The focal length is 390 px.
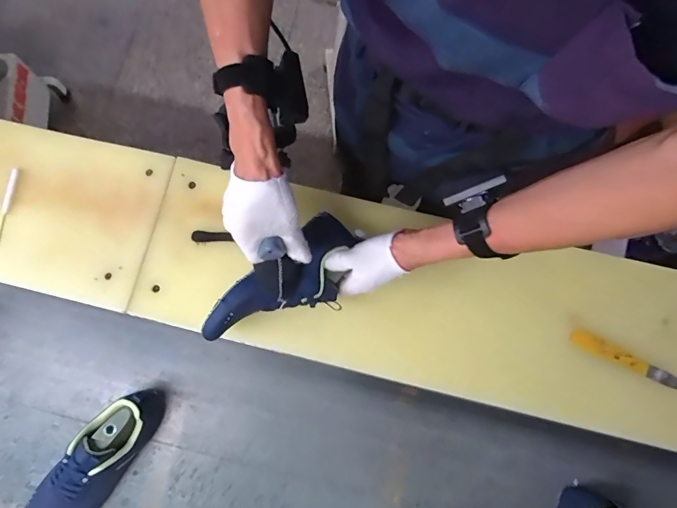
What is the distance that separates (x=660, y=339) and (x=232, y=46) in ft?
2.349

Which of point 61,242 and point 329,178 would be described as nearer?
point 61,242

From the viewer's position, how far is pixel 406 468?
62.3cm

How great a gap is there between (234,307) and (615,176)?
16.43 inches

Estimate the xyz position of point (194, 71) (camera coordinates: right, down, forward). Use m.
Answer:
(-0.565, -0.713, 1.476)

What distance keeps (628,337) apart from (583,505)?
0.253 m

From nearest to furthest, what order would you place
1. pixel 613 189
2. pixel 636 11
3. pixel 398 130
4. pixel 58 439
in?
pixel 636 11, pixel 613 189, pixel 398 130, pixel 58 439

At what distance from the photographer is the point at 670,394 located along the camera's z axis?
2.042 ft

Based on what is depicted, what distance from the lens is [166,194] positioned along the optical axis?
24.20 inches

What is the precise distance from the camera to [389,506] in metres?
0.613

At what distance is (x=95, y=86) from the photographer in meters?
1.424

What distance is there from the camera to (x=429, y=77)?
1.112 feet

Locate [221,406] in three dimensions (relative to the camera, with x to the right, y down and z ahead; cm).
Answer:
(-18.9, 24.5, 61.3)

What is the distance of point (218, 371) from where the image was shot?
62.1 cm

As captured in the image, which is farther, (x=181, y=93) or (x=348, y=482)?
(x=181, y=93)

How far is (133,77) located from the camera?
57.55 inches

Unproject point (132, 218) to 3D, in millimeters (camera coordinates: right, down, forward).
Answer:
(-336, -58, 603)

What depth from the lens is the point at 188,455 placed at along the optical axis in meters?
0.589

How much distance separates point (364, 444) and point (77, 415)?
46.2 cm

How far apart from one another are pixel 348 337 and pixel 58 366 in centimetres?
48.6

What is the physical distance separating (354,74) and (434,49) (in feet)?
0.629

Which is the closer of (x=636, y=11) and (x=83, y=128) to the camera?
(x=636, y=11)

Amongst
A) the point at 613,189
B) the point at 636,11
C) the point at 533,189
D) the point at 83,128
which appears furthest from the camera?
the point at 83,128
